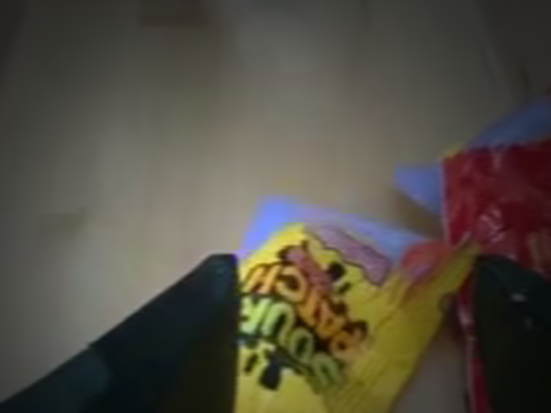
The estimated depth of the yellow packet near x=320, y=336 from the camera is 17 centimeters.
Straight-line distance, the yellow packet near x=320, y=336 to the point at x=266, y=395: 2 centimeters.
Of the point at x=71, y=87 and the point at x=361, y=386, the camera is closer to the point at x=361, y=386.
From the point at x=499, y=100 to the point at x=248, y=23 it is 10 centimeters.
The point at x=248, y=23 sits 27 centimeters from the camera.
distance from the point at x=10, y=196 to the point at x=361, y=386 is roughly 12 centimeters
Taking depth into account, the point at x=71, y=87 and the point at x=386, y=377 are 15 centimeters apart.
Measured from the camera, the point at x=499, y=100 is 25 centimeters away.
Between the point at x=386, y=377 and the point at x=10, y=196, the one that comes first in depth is the point at x=386, y=377.
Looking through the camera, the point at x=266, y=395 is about 16 centimeters away.
